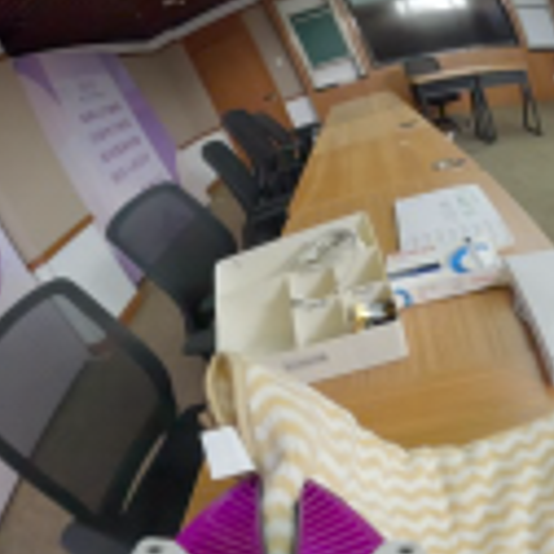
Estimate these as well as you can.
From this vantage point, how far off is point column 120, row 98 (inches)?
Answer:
145.1 in
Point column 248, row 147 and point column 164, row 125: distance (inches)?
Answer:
107.8 in
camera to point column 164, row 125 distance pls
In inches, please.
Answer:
177.4 in
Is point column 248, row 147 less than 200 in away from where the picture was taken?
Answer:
Yep
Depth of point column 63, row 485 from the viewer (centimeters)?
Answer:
62.7 cm
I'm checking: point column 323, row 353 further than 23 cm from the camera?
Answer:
Yep
